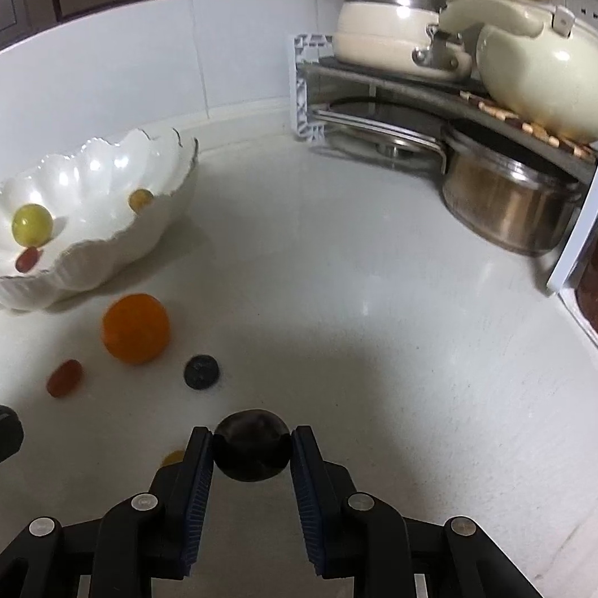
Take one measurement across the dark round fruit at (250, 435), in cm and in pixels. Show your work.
True size ≈ 2.5 cm
Edge pixels: (248, 410), (255, 482)
Size in pixels = √((255 - 248)² + (482 - 410)²) = 72 px
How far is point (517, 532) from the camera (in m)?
0.129
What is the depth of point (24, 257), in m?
0.288
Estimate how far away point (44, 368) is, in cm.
22.7
